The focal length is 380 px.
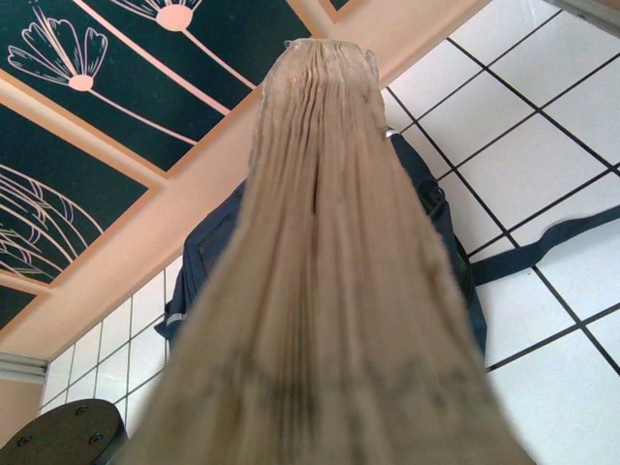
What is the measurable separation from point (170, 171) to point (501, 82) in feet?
1.599

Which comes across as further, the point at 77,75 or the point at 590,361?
the point at 77,75

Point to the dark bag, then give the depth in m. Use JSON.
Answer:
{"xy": [208, 262], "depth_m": 0.532}

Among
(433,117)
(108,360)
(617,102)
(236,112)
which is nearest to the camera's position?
(617,102)

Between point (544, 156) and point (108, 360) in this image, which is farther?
point (108, 360)

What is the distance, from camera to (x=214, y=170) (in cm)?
63.4

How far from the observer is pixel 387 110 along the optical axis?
533mm

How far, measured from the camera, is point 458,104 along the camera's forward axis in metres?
0.461

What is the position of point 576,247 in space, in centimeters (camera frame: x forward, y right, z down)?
(32.0, 22.6, 0.9)

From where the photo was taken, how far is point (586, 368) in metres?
0.282

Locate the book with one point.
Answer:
(321, 291)

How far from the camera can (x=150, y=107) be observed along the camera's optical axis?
0.534 meters

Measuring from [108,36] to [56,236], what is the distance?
36.6 cm

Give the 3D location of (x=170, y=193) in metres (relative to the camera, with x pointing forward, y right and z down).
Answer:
(0.647, -0.235, -0.073)

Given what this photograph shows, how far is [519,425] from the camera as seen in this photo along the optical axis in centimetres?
29.2

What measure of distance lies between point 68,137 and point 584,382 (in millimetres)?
651

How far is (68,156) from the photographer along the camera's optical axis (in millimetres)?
556

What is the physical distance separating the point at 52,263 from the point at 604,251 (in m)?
0.808

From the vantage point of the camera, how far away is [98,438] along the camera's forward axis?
19.7 centimetres
